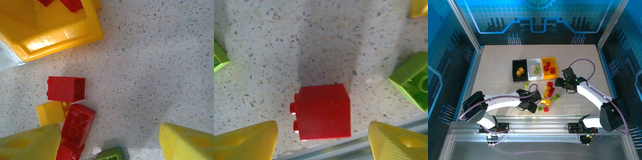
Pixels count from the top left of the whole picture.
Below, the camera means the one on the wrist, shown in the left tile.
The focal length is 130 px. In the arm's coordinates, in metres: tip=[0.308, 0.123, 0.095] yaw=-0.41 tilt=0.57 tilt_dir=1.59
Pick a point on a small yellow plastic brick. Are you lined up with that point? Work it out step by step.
Small yellow plastic brick: at (50, 113)
Spot straight below the gripper: (125, 110)
Offset right in the image ≈ -0.096 m
Offset up in the image ≈ -0.004 m
Image right, in the arm's axes = (cos(yaw), sin(yaw)) = (cos(-0.41), sin(-0.41)) = (0.917, -0.399)
Image up, in the arm's axes = (-sin(yaw), cos(yaw)) = (0.399, 0.917)
Move = offset right × image right + offset up × image up = -0.096 × (0.917, -0.399) + (-0.004) × (0.399, 0.917) = (-0.090, 0.035) m
New position = tip + move = (0.308, 0.123) + (-0.090, 0.035) = (0.218, 0.158) m
Length of the move = √((-0.090)² + 0.035²) = 0.097 m
Lined up (within 0.02 m)? 0.097 ≥ 0.02, so no
